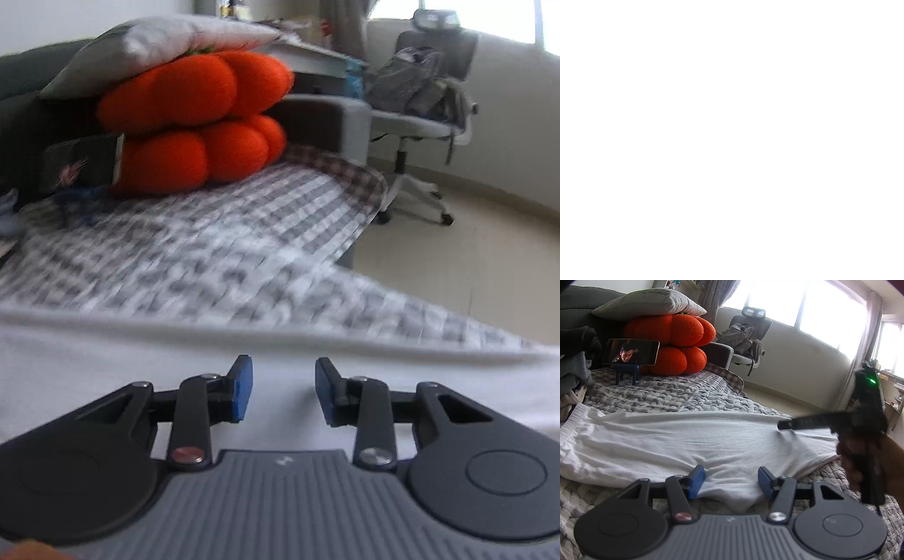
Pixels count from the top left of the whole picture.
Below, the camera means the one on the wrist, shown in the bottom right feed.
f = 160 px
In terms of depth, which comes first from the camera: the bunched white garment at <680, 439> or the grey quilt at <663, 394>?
bunched white garment

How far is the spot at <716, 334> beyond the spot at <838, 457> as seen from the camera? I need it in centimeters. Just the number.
129.5

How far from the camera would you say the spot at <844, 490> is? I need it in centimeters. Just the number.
18.8

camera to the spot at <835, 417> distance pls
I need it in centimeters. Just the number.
16.9

